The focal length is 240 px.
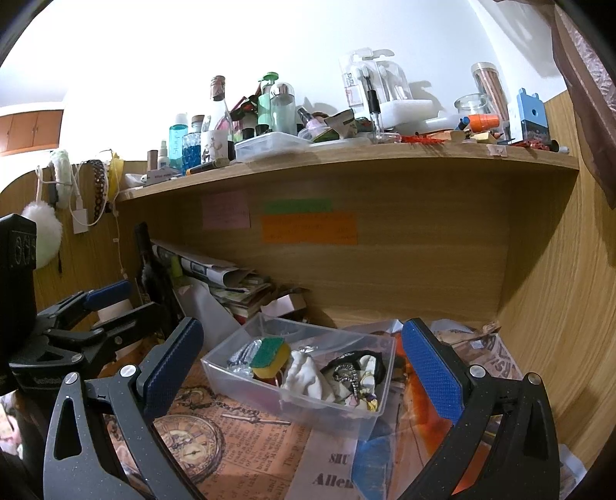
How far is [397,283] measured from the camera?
0.44 metres

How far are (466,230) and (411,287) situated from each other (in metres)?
0.16

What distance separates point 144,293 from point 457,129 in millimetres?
530

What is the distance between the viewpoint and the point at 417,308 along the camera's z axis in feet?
1.42

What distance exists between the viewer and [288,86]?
31.6 cm

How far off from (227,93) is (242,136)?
0.894ft

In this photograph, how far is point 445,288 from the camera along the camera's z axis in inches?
15.85

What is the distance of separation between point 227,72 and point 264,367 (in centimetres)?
67.4

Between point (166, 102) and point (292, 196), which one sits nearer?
point (292, 196)

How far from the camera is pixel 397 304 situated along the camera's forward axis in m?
0.45

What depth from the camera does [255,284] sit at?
499 mm

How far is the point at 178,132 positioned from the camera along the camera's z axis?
406 millimetres

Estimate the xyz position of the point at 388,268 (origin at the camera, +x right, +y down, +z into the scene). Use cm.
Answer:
(16.7, 2.6, 43.9)

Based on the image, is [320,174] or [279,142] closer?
[279,142]

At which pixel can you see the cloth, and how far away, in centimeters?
[308, 377], 26.0 centimeters

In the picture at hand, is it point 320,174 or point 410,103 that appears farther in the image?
point 320,174

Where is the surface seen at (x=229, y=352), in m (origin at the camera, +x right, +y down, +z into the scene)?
(-0.119, 0.159, 0.350)

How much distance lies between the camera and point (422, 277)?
416 mm

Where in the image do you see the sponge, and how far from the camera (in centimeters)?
(270,352), 31.0 centimeters
